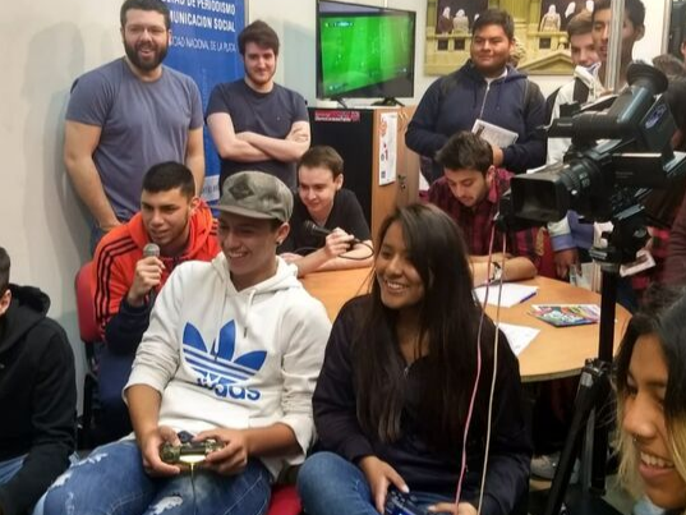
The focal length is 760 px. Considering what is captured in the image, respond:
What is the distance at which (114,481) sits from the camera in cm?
159

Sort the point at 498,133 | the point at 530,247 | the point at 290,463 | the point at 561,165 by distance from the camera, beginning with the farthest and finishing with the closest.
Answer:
the point at 498,133 → the point at 530,247 → the point at 290,463 → the point at 561,165

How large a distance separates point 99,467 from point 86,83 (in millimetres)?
1692

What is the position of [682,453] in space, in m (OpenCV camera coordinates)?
(0.40, 0.23, 0.91)

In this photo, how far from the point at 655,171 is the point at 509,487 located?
26.8 inches

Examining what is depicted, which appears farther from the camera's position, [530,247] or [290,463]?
[530,247]

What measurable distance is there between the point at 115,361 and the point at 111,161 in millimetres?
1061

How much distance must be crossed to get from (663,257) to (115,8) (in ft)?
7.80

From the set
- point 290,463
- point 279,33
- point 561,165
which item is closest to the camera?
point 561,165

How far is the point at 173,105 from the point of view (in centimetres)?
304

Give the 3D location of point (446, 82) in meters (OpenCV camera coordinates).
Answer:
(0.49, -0.83, 3.60)

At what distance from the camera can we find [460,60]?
5904 mm

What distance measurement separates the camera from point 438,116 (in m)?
3.61

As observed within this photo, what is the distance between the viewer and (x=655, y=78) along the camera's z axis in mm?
1588

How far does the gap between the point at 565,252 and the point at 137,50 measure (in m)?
1.77

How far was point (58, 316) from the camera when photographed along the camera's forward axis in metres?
3.08

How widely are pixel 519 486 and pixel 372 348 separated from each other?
0.41 metres

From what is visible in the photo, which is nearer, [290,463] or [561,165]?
[561,165]

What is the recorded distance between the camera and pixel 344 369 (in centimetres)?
169

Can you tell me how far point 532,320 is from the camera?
7.27 ft

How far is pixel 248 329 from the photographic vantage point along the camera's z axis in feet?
5.98

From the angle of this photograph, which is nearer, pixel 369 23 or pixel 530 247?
pixel 530 247

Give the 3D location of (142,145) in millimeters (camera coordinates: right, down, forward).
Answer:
(-775, -435, 2918)
